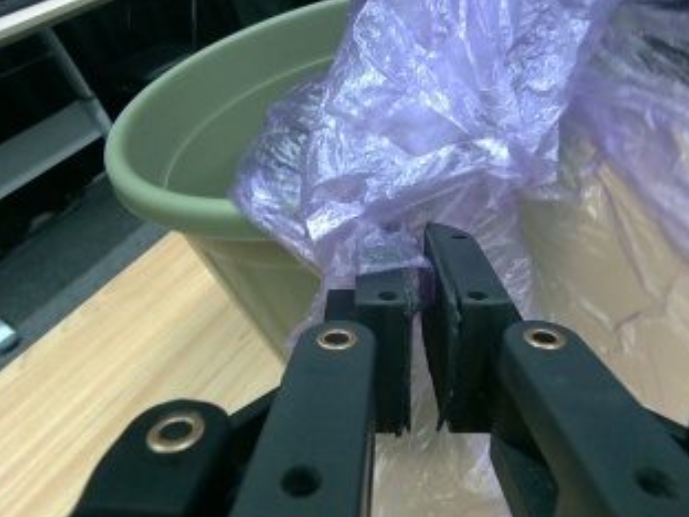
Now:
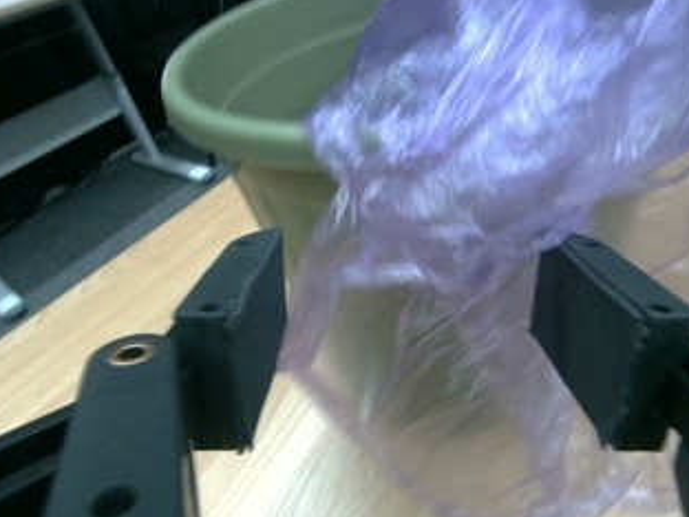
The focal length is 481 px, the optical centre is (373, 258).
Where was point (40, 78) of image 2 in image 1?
[18, 107]
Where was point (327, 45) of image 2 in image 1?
[275, 87]
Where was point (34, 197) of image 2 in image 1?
[20, 226]
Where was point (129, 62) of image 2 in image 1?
[105, 85]
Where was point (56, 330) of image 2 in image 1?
[40, 371]
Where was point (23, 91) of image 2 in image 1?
[1, 121]
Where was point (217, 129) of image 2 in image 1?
[153, 204]
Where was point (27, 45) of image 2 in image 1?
[2, 75]
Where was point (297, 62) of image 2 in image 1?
[246, 107]
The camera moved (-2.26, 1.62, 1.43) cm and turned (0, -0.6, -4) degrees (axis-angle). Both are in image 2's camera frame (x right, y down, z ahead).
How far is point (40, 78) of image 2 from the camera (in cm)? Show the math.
Match in image 1: (18, 107)
Lens distortion: small
With the camera's turn undone = (18, 107) rotated by (0, 0.6, 4) degrees = (37, 84)
Parallax in y = 84 - 78 = 6 px, too small to triangulate
Depth ≈ 176.5 cm
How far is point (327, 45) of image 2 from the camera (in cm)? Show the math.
Match in image 1: (275, 87)
Lens distortion: small
With the camera's turn undone = (275, 87) rotated by (0, 0.6, 4) degrees = (292, 81)
Parallax in y = 81 - 45 = 36 px
Pixels from centre = 81 - 258 = -177 px
Depth = (focal length × move down - pixels from centre × move ahead) / parallax = (481 × 1.62 - (-177) × 1.43) / 36 = (779.22 - (-253.11)) / 36 = 1032.33 / 36 = 28.7 cm
